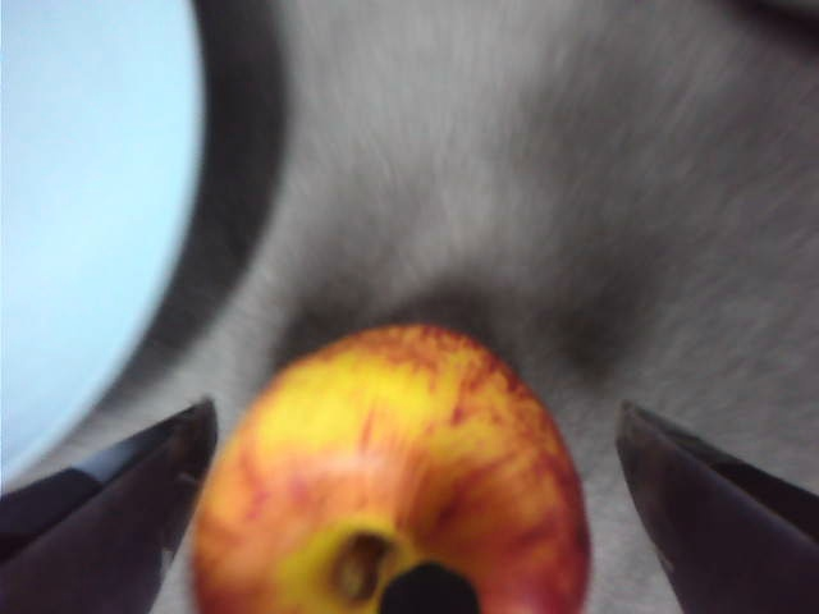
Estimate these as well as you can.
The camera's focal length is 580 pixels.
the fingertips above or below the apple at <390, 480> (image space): above
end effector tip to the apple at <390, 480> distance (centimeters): 5
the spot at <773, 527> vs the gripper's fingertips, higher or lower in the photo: lower
